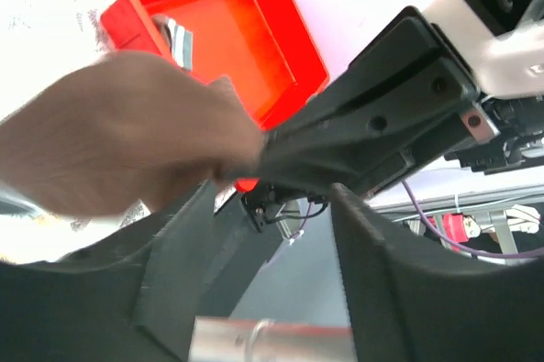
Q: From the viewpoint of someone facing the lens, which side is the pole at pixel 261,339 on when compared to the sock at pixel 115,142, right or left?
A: left
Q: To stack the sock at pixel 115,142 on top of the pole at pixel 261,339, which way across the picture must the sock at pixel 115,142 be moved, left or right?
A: right
